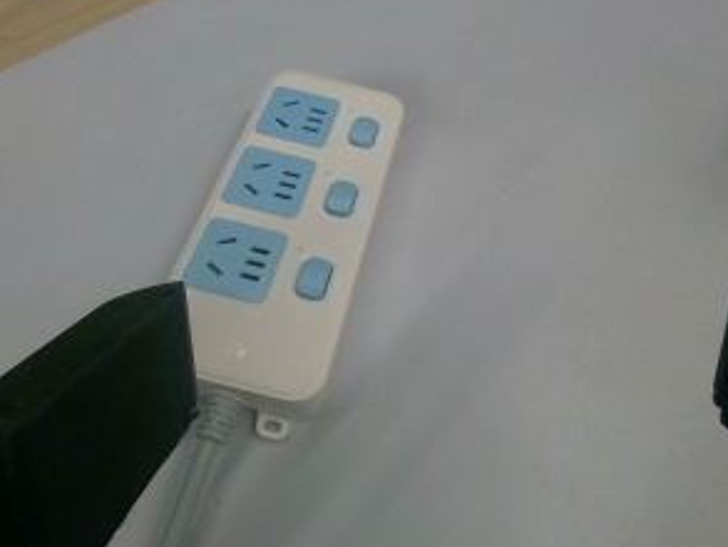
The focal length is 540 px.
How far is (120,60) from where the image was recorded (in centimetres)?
31.5

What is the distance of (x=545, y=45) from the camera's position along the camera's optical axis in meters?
0.354

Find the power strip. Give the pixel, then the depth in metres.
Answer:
(284,237), 0.230 metres

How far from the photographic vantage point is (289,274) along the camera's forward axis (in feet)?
0.731

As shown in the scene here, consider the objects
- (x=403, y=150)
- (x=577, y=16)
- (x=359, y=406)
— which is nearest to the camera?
(x=359, y=406)

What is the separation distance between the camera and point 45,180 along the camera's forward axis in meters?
0.272

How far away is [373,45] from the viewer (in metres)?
0.339

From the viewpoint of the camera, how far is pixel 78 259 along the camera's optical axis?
252mm

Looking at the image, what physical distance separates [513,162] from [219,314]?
0.183 meters

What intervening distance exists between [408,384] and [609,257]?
5.10 inches

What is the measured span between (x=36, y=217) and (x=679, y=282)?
0.319 meters

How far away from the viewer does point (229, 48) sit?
32.7 cm

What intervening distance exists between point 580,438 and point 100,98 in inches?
11.70

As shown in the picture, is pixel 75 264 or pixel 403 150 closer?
pixel 75 264

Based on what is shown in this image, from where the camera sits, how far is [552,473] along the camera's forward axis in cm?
21.9

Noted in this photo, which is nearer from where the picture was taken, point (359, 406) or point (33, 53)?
point (359, 406)

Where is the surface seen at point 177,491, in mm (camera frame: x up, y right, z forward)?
(-81, -69, 208)

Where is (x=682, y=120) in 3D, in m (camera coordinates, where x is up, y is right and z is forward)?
(0.099, 0.205, 0.330)
